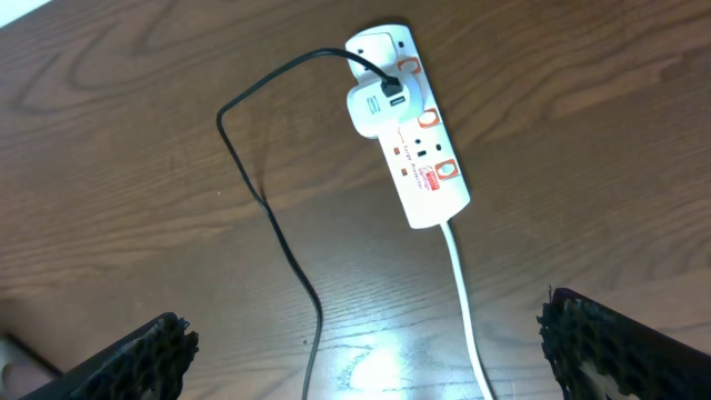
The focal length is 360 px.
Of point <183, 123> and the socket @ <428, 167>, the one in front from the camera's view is the socket @ <428, 167>.
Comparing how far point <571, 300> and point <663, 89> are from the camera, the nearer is point <571, 300>.
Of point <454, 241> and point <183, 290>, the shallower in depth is point <454, 241>.
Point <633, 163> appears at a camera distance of 34.7 centimetres.
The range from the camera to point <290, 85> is 40.6 centimetres.
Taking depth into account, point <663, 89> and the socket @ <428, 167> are 23.3 centimetres apart.
